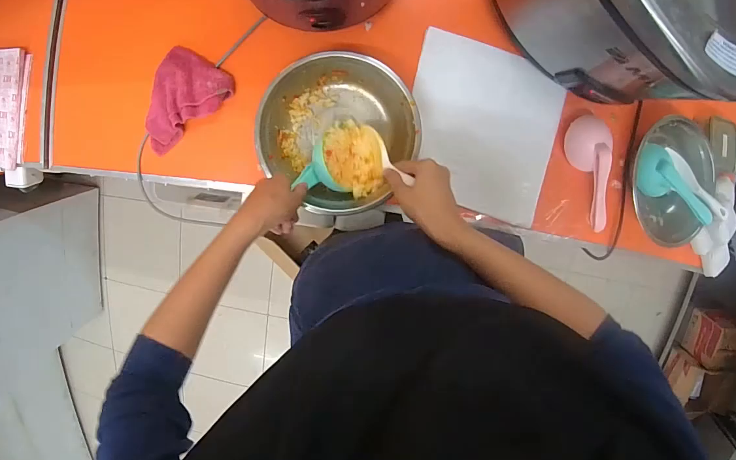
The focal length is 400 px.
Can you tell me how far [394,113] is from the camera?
0.59 meters

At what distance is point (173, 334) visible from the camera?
36.6 centimetres

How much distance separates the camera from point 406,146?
582 millimetres

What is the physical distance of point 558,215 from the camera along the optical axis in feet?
2.14

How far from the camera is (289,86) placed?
567 millimetres

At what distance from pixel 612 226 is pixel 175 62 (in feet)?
2.79

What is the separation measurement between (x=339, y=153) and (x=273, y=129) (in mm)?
112

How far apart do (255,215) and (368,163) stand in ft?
0.72

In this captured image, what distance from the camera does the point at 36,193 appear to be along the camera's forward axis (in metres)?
1.20

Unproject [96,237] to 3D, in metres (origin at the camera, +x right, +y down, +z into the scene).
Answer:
(-1.168, 0.022, 1.456)

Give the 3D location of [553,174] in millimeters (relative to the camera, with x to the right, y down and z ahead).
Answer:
(322, -97, 637)

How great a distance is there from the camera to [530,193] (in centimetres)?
64.4

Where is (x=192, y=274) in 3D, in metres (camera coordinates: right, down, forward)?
(-0.183, 0.046, 0.391)

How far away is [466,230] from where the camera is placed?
434 mm

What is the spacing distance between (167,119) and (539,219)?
65.3 cm

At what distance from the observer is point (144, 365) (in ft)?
1.11

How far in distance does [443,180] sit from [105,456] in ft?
1.49

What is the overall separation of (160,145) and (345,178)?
1.080 ft
